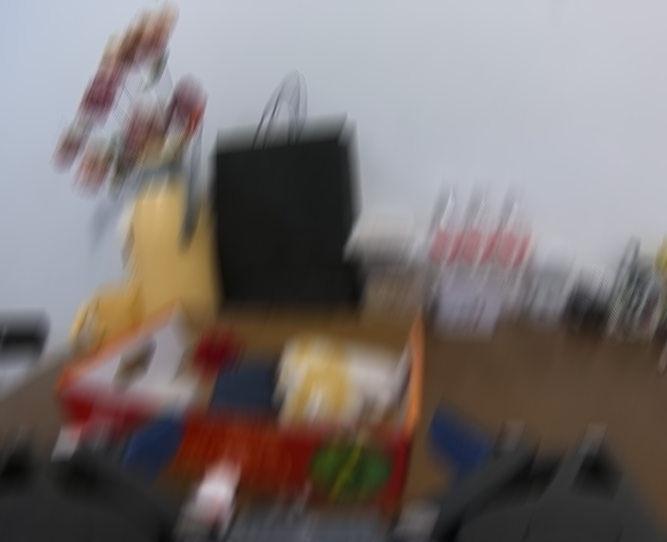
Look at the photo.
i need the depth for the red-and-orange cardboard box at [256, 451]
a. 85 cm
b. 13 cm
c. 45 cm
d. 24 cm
d
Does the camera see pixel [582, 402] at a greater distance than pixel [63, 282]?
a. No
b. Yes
a
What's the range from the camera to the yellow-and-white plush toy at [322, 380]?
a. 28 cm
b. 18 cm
a
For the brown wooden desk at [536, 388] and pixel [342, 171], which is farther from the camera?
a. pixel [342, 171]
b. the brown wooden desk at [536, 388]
a
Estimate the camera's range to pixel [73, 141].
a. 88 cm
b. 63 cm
b
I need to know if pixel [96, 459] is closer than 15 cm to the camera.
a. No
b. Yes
b
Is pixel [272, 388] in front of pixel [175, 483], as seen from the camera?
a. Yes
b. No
b
